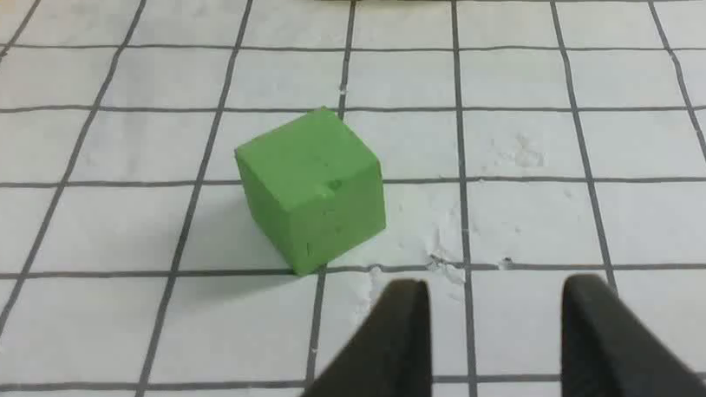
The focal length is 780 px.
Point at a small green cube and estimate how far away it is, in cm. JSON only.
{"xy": [309, 168], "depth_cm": 24.4}
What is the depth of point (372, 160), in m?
0.25
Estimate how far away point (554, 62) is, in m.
0.35
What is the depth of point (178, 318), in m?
0.24
